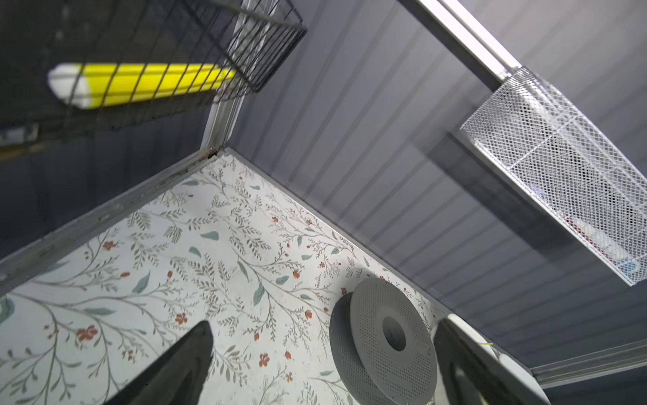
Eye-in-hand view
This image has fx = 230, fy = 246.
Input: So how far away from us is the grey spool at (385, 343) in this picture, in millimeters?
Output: 390 mm
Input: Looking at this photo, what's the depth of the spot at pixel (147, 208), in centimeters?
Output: 37.5 cm
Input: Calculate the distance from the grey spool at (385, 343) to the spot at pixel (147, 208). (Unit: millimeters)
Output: 453 mm
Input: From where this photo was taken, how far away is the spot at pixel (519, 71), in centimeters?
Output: 34.7 cm
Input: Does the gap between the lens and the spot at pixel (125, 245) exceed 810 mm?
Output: Nope
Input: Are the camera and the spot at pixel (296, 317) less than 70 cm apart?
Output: Yep
